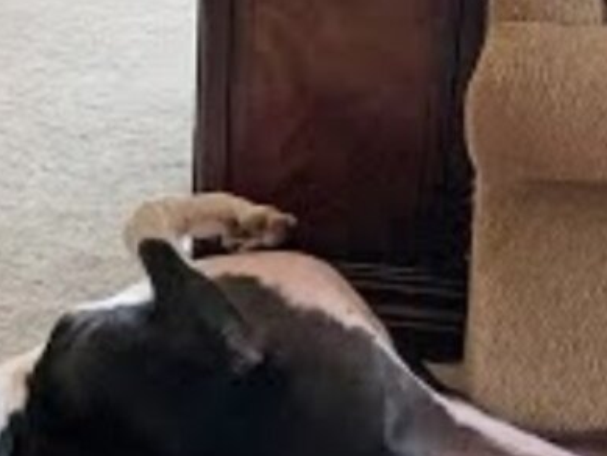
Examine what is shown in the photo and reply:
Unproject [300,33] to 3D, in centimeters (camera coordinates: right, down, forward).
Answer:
(0, -25, 212)

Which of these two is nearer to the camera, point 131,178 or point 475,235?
point 475,235

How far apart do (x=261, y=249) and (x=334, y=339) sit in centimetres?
33

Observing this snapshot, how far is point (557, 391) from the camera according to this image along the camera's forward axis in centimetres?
185

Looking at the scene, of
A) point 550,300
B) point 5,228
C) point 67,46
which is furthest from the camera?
point 67,46

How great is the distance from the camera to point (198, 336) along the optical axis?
1.78 metres

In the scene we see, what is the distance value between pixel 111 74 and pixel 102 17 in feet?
1.21

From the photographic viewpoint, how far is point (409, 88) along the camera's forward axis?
2123 mm

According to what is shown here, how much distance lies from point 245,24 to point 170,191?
621 mm

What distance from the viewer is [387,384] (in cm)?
178

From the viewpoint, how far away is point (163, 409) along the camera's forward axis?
1766 mm

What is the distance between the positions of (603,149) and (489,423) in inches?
13.5

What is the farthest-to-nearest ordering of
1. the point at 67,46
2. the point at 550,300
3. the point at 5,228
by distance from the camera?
the point at 67,46 → the point at 5,228 → the point at 550,300

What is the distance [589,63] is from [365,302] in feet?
1.95

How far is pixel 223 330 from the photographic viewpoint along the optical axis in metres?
1.79

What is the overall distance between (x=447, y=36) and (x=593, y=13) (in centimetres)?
38

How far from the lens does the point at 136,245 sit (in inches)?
76.5

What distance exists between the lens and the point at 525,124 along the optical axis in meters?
1.66

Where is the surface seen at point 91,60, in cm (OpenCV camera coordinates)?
(-42, -33, 332)

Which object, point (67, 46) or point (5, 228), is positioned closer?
point (5, 228)

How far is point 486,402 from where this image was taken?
187cm

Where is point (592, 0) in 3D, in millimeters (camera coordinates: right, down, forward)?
(301, -237, 1728)
